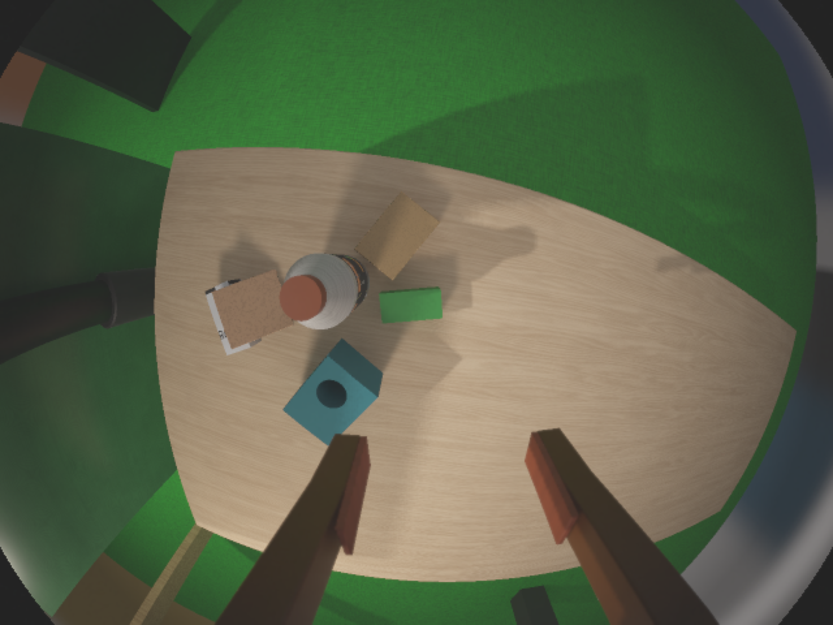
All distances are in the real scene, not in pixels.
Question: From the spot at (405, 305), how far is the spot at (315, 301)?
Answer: 123 mm

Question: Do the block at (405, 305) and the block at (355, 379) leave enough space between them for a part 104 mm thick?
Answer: no

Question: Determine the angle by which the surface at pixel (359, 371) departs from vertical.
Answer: 0°

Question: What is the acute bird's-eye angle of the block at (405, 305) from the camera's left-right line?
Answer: 5°

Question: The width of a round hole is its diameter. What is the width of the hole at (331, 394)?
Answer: 31 mm

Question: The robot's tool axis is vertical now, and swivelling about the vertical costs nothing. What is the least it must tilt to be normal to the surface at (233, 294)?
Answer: 31°

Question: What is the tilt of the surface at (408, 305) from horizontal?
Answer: 0°

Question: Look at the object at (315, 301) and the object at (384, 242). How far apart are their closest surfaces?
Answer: 7 mm

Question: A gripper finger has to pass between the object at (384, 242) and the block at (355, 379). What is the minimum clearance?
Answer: 86 mm

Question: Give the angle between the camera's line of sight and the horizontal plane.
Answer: 80°

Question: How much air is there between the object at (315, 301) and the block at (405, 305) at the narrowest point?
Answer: 13 mm

